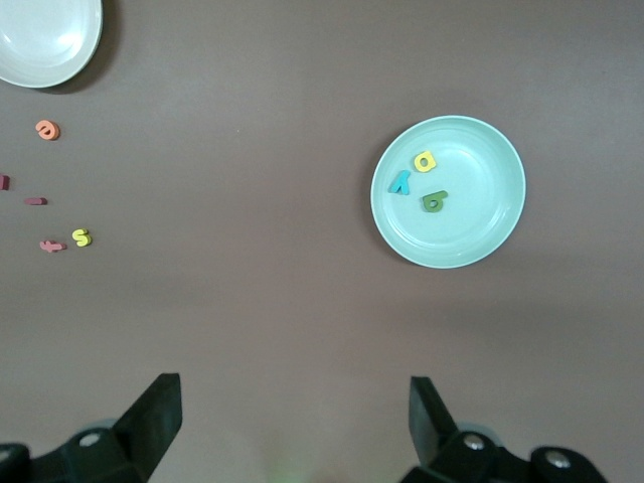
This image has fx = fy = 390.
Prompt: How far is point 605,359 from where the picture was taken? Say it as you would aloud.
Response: fifty-seven centimetres

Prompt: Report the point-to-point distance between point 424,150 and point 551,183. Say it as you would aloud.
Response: eighteen centimetres

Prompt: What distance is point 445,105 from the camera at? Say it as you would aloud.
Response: fifty-one centimetres

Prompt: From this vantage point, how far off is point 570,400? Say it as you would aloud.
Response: fifty-nine centimetres

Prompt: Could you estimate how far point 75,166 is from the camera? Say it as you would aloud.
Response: fifty-five centimetres

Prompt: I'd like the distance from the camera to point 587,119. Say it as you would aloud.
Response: fifty centimetres

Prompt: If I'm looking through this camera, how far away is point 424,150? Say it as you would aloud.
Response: fifty-one centimetres

